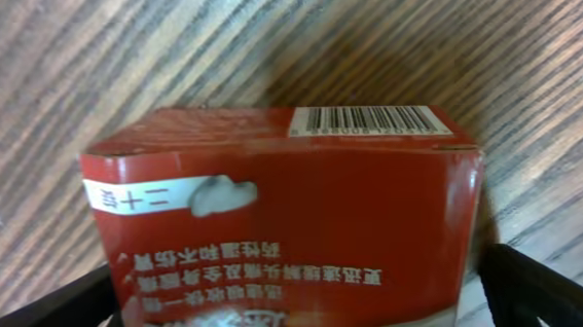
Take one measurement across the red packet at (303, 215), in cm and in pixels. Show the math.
Real size ≈ 7.0 cm
Edges: (96, 217), (473, 215)
Size in pixels = √((473 - 96)² + (217 - 215)²) = 377 px
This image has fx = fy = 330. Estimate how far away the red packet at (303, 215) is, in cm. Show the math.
Distance from the camera = focal length × real size / size in pixels = 330 × 7.0 / 377 = 6.1 cm
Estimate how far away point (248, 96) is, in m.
0.085
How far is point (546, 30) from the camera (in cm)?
8.0
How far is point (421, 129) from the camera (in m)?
0.066
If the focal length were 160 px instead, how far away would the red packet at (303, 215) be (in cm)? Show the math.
Distance from the camera = focal length × real size / size in pixels = 160 × 7.0 / 377 = 3.0 cm
